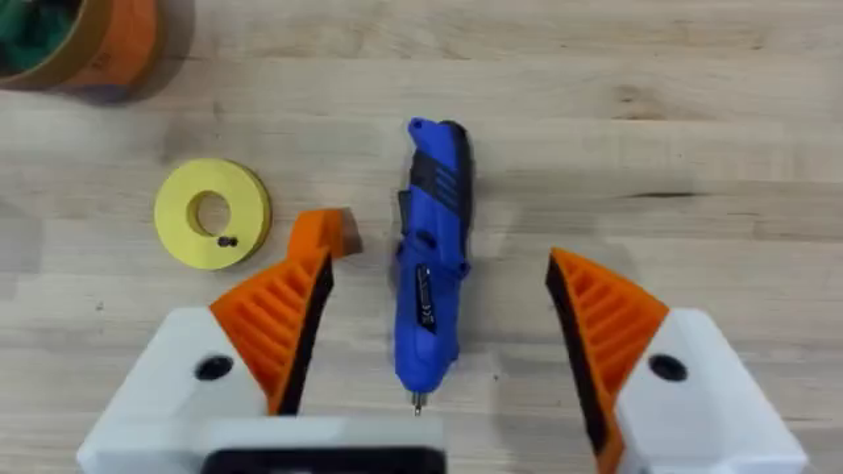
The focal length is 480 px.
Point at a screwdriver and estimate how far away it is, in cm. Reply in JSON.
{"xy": [432, 285], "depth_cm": 34.6}
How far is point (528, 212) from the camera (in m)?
0.382
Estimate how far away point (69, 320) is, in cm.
40.5
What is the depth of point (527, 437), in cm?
38.8
